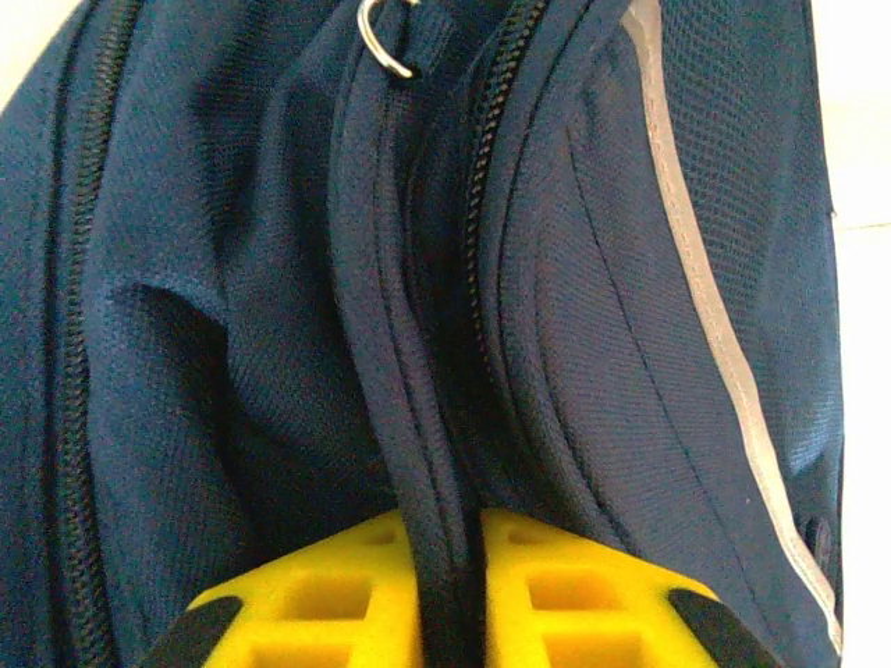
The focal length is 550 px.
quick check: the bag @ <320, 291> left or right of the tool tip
left
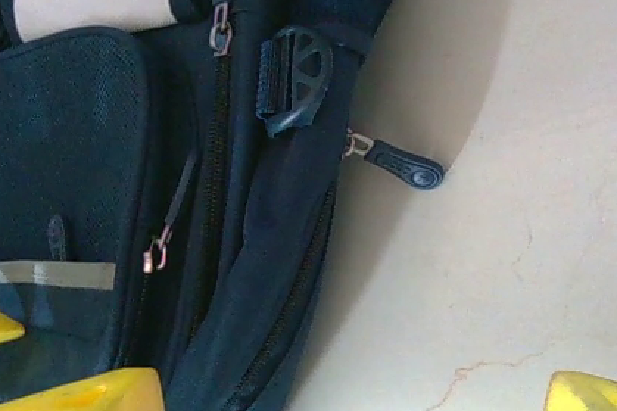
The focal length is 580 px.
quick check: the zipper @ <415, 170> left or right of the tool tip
right
